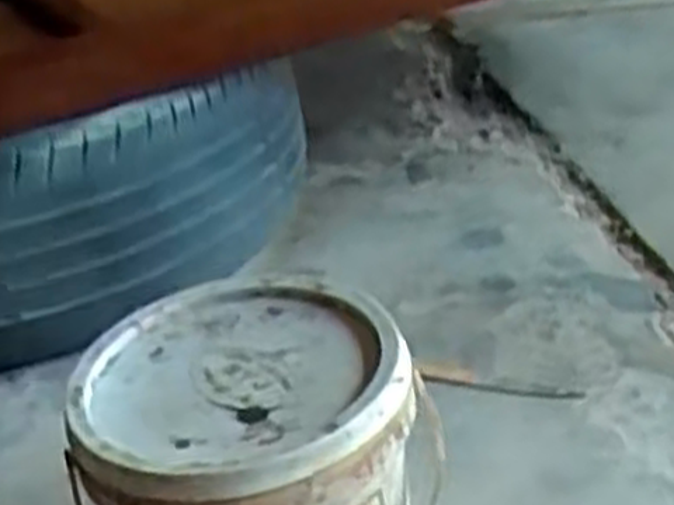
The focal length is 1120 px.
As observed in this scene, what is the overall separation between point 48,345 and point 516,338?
15.40 inches

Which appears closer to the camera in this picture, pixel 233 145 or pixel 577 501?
pixel 577 501

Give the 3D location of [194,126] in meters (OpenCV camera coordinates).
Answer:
(-0.119, -0.105, 0.958)

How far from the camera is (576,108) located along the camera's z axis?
4.193 ft

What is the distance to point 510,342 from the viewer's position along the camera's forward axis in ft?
2.965

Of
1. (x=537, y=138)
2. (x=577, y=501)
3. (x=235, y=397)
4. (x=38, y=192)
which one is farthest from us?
(x=537, y=138)

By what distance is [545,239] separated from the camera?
3.402ft

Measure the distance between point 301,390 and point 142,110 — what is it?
0.382 m

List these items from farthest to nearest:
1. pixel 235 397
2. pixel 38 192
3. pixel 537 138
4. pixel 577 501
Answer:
1. pixel 537 138
2. pixel 38 192
3. pixel 577 501
4. pixel 235 397

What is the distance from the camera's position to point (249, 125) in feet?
3.210

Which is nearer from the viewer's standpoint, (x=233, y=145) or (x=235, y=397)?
(x=235, y=397)

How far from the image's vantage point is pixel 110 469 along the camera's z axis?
57.8 cm

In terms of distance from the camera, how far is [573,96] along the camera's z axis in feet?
4.285

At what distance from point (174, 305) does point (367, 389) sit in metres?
0.166

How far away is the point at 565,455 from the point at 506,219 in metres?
0.345

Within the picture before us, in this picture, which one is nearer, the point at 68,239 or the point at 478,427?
the point at 478,427

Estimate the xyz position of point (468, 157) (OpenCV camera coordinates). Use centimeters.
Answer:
(14.1, -10.2, 120.3)

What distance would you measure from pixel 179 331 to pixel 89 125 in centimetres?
29.1

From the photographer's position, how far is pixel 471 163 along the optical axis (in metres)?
1.185

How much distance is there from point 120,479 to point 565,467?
0.334 m

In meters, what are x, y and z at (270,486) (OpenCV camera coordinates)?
(-0.033, 0.117, 0.558)

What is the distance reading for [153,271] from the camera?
1000 millimetres

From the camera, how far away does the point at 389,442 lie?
59.3 cm
